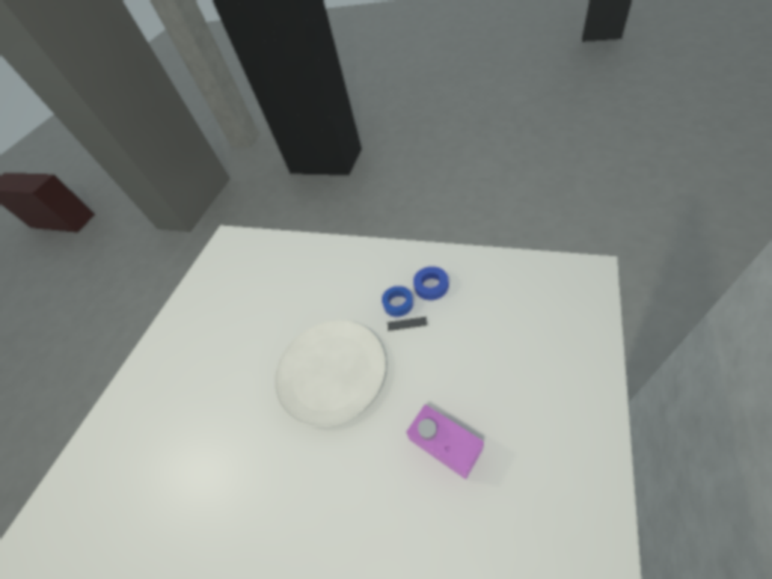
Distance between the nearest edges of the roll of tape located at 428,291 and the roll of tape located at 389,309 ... 1.0 centimetres
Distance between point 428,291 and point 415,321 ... 5.7 centimetres
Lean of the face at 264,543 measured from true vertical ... 90°
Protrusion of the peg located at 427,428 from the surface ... 1.5 centimetres
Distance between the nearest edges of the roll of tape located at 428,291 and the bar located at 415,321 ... 3.5 centimetres
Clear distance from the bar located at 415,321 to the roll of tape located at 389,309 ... 0.9 centimetres
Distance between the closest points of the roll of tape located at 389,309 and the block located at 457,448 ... 17.0 centimetres
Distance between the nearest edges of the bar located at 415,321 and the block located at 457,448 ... 14.4 centimetres
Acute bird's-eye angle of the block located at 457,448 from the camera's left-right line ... 37°
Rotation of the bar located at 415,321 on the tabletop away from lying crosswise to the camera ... 3°
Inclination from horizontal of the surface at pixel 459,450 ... 1°
